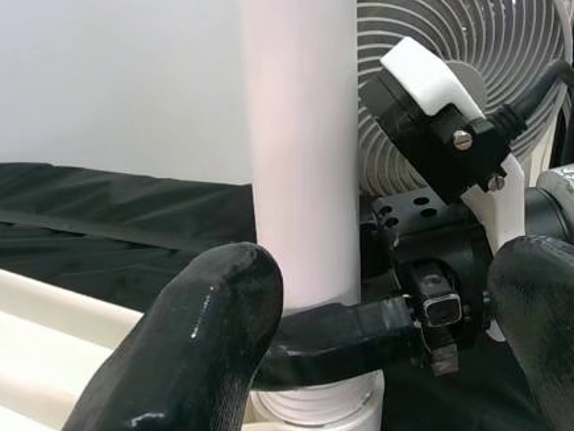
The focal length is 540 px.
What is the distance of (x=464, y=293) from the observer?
184 millimetres

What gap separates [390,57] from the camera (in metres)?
0.186

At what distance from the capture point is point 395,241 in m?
0.198

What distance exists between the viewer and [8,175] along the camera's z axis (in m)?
0.504

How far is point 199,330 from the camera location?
0.069 meters

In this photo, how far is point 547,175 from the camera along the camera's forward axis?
0.697 feet

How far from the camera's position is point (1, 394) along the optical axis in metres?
0.255

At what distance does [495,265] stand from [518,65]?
41.4cm

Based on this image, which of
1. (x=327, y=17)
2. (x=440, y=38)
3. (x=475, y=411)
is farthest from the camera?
(x=440, y=38)

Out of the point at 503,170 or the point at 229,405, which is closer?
the point at 229,405

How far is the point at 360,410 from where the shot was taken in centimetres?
20.4

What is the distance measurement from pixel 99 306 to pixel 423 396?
16.2 cm

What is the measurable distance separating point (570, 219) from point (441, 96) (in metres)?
0.078

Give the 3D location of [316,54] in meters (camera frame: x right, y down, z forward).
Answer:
(0.009, -0.049, 0.163)

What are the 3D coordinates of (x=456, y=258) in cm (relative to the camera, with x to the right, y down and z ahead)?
(6.2, 1.6, 18.7)

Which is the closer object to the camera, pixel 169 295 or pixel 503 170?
pixel 169 295

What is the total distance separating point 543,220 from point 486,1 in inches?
11.52

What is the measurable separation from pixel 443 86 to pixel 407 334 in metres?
0.084

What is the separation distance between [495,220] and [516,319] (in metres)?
0.105

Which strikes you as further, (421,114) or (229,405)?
(421,114)

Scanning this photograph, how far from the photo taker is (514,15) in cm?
43.0

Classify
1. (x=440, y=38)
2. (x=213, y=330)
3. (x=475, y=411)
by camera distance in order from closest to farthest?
1. (x=213, y=330)
2. (x=475, y=411)
3. (x=440, y=38)

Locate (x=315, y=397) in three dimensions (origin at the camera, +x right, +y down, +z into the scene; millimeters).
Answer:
(11, 68, 196)
